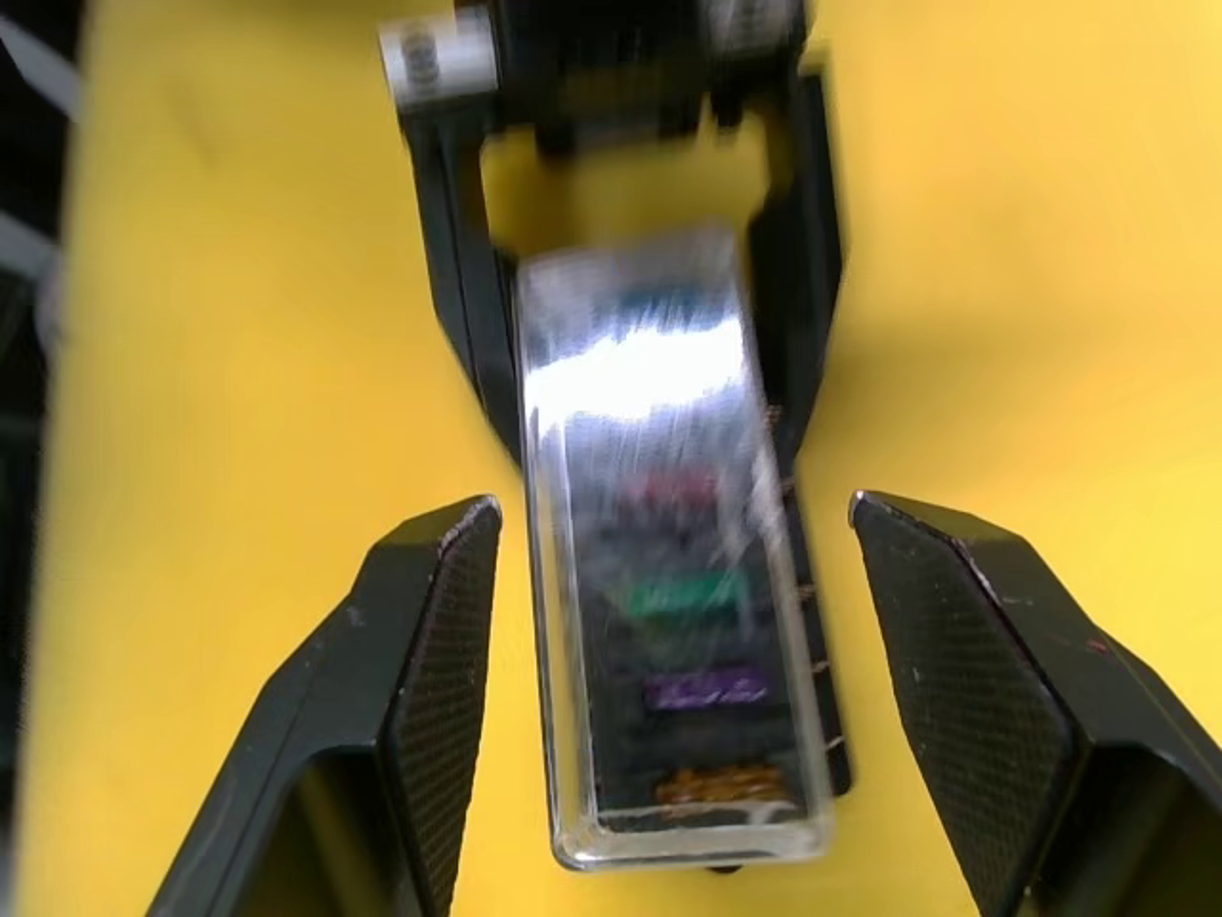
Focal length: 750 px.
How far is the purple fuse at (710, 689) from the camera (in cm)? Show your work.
True span ≈ 1.8 cm
Endpoints: (645, 695), (767, 684)
Span in the image = sqrt((767 - 645)^2 + (695 - 684)^2) = 122 px
Distance from the camera = focal length * true span / span in the image = 750 * 1.8 / 122 = 11.1 cm
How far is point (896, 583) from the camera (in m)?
0.10
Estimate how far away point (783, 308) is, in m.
0.14
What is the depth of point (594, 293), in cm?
12.9
